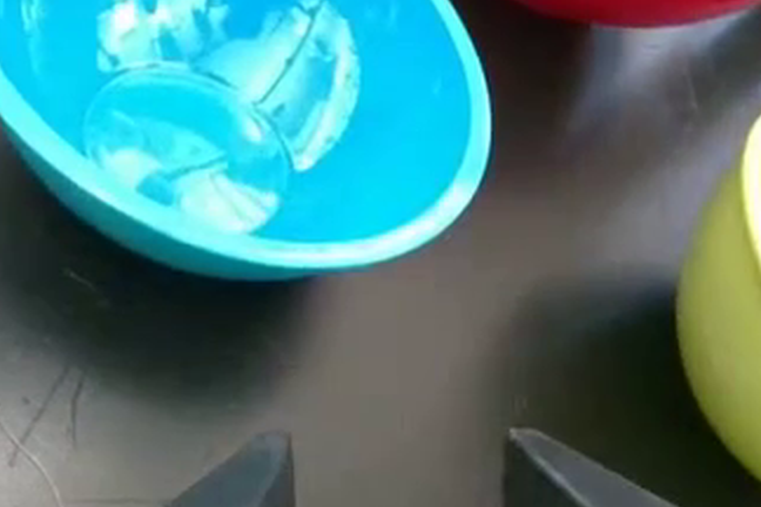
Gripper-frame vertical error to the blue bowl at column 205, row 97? up by 4.3 centimetres
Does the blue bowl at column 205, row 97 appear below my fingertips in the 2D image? no
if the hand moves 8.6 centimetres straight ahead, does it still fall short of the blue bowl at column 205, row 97 yes
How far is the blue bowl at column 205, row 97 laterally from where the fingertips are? left by 5.4 centimetres
